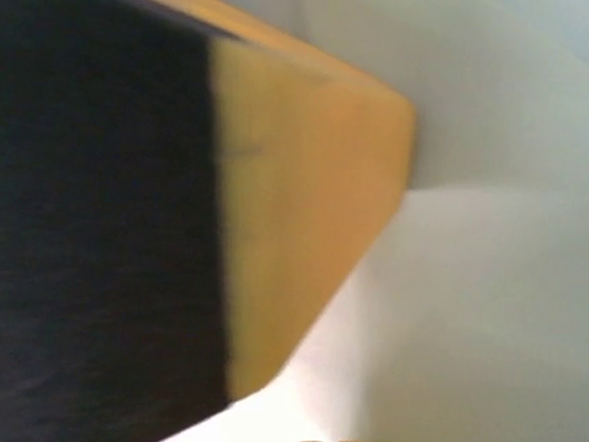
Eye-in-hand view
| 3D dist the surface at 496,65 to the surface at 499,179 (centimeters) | 1.5 |
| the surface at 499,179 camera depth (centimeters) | 7.2 |
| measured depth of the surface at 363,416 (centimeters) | 9.5 |
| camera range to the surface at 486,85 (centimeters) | 7.0 |
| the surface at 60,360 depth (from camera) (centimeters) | 4.3 |
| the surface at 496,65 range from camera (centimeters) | 6.9 |
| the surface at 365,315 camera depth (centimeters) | 9.0 |
